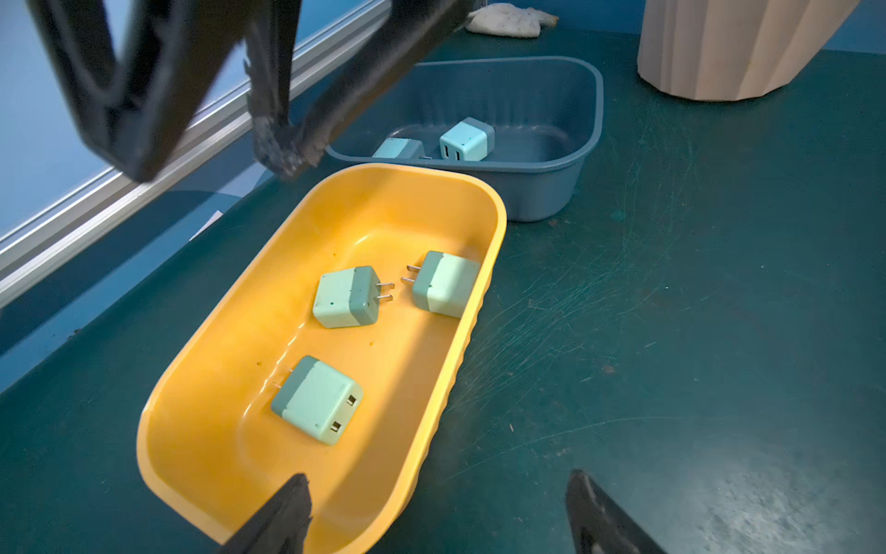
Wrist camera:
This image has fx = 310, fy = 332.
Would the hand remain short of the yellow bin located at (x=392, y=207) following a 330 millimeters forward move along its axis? no
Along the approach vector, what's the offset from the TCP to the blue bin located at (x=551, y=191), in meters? 0.189 meters more.
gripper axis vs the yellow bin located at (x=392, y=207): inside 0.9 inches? no
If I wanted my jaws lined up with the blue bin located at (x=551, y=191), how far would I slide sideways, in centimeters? About 9.0 centimeters to the right.
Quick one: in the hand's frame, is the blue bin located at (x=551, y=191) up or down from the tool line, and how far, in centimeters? The gripper should go 4.5 centimeters up.
